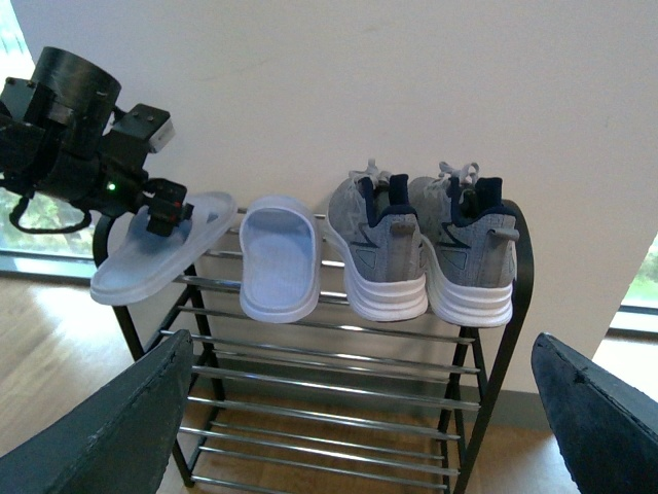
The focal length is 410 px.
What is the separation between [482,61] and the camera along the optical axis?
478mm

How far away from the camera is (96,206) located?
0.365m

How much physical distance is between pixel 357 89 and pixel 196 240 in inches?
10.68

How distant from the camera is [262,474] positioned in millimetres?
797

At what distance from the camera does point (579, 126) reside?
19.67 inches

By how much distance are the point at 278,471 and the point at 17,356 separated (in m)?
0.809

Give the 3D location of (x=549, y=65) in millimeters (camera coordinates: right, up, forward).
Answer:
(255, 216, 470)

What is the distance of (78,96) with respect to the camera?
1.031ft

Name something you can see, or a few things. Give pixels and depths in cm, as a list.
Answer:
- pale wall (339, 82): 51.0 cm
- outer grey sneaker (471, 257): 35.9 cm
- inner grey sneaker (378, 255): 37.9 cm

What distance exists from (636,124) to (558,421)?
0.550 m

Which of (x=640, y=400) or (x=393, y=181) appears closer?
(x=640, y=400)

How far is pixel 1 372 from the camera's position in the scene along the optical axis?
1047 millimetres

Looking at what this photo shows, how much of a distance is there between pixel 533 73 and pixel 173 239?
450 mm

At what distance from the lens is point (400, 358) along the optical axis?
0.800m

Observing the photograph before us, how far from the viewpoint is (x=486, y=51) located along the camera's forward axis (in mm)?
473

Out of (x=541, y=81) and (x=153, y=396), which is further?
(x=541, y=81)

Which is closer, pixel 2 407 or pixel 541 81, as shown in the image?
pixel 541 81

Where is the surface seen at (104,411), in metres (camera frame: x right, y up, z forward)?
(-0.039, -0.028, 0.070)
